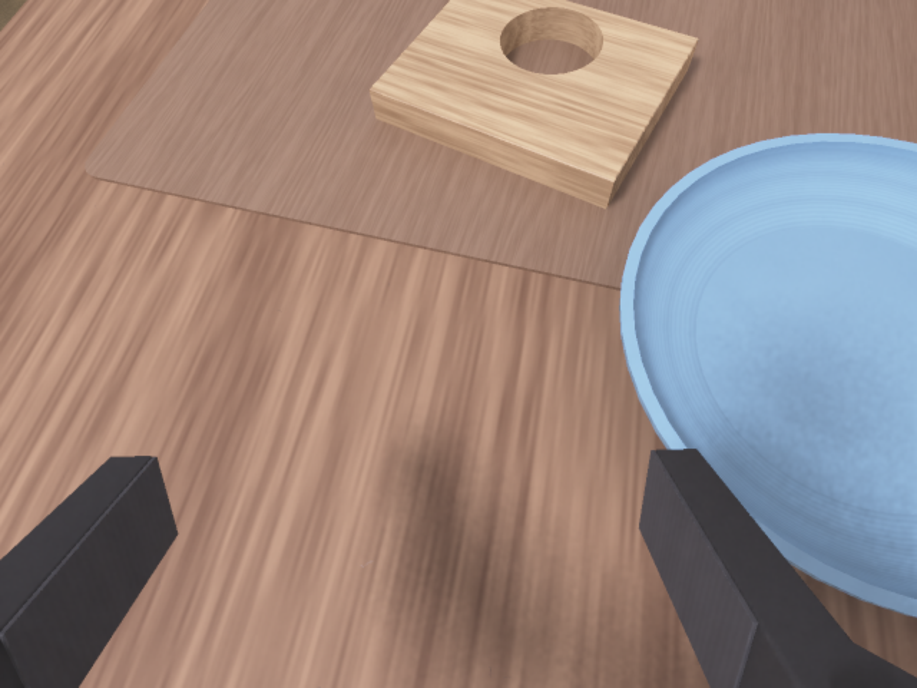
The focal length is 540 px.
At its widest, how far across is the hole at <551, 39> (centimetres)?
5

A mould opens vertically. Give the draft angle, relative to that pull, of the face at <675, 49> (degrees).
90

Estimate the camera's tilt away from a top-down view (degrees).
26

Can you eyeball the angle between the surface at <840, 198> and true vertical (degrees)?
68

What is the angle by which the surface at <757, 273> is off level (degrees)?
0

